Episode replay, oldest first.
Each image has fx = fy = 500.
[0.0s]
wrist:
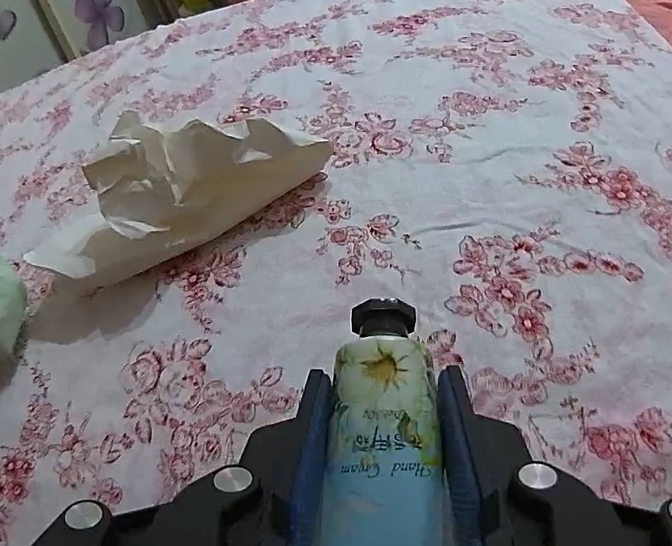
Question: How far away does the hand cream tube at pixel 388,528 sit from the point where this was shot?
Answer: about 90 millimetres

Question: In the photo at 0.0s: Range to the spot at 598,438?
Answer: about 115 millimetres

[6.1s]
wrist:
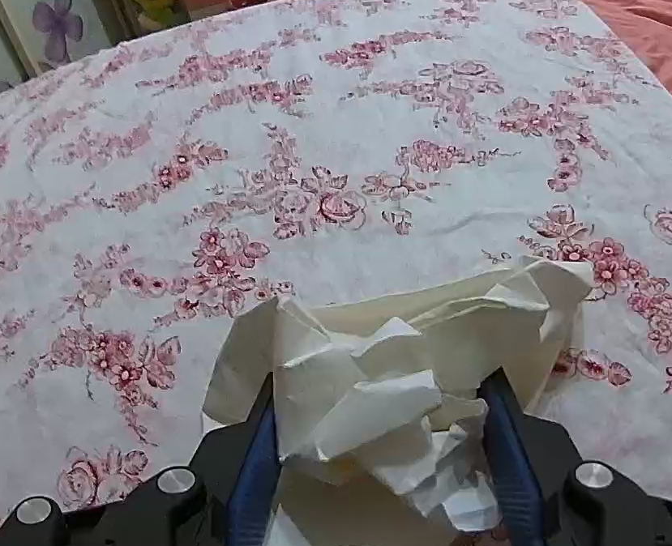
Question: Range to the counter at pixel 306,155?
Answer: about 206 millimetres

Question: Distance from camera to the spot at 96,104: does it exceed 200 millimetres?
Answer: yep

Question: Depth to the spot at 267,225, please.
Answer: about 184 millimetres

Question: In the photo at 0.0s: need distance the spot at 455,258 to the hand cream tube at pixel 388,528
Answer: about 95 millimetres

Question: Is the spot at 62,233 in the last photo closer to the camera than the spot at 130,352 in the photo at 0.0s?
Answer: nope

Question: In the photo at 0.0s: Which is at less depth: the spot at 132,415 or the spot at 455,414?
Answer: the spot at 455,414

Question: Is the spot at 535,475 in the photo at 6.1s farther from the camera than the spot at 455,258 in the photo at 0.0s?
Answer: nope

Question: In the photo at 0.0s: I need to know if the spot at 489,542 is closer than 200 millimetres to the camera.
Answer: yep

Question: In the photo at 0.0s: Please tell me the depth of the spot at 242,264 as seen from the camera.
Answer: about 179 millimetres

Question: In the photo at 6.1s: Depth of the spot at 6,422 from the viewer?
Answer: about 150 millimetres

